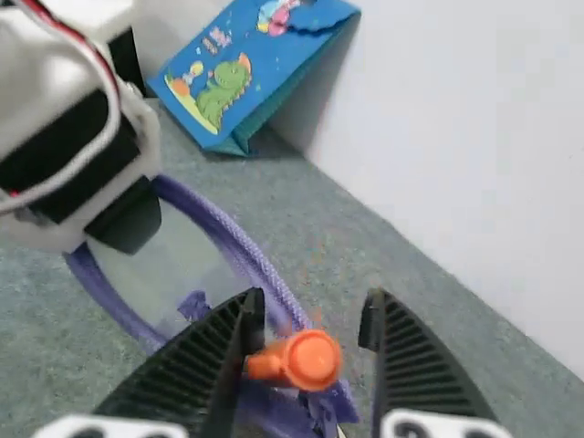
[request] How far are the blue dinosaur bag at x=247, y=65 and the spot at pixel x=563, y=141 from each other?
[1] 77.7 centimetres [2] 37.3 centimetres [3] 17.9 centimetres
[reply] 2
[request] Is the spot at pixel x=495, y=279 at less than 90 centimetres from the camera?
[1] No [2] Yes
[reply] 2
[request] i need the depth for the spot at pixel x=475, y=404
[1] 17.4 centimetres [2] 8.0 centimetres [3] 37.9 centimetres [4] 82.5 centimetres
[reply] 2
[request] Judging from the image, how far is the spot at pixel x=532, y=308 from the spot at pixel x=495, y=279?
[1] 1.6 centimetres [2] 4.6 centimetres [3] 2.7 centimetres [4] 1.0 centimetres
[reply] 2
